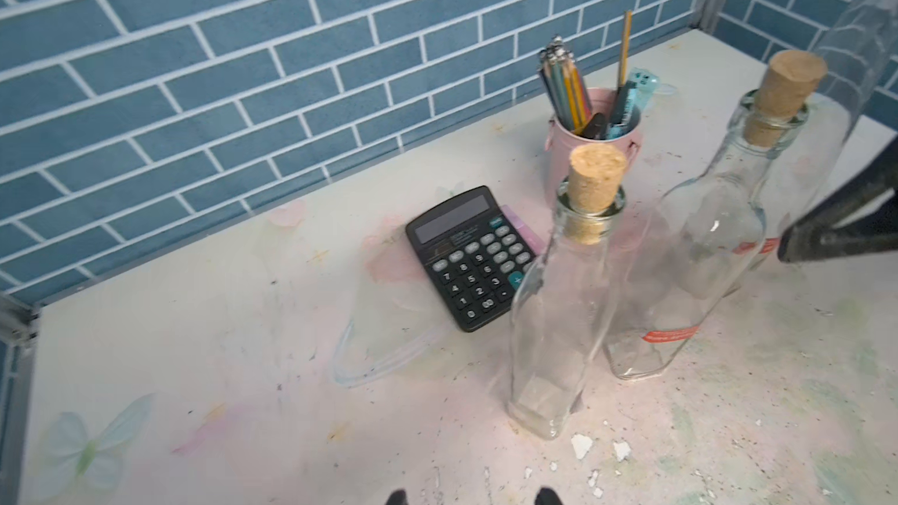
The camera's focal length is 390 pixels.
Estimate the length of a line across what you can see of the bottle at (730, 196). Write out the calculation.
Actual size ≈ 23.6 cm
Edges: (607, 355), (803, 104)
Apparent size = √((803 − 607)² + (355 − 104)²) = 318 px
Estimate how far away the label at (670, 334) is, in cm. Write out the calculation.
Actual size ≈ 4.4 cm
Edges: (642, 338), (696, 332)
Apparent size = √((696 − 642)² + (338 − 332)²) = 54 px
Depth = focal length × actual size / apparent size = 390 × 4.4 / 54 = 31.8 cm
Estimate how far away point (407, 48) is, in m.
0.522
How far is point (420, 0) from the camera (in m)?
0.490
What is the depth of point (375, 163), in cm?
58.1
